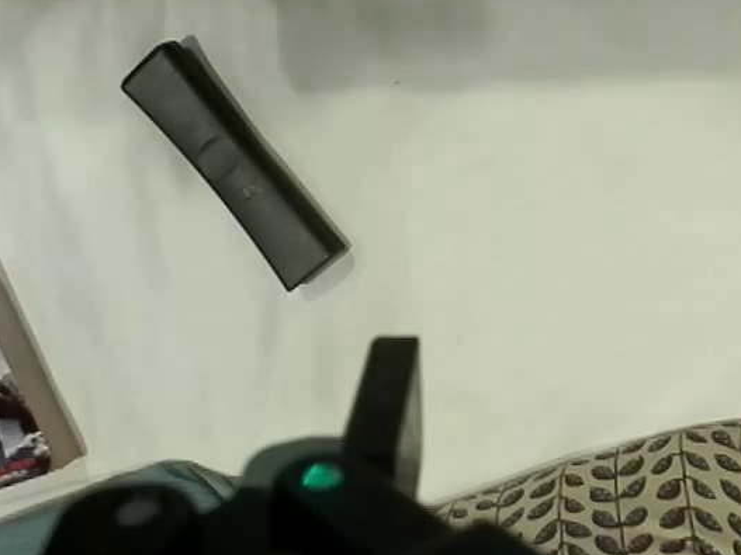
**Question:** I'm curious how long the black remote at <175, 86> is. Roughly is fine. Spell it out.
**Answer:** Eight inches.

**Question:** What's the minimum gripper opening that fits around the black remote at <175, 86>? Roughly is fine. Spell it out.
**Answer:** Two inches.

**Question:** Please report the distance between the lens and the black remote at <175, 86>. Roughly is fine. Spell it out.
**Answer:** Twenty-nine inches.

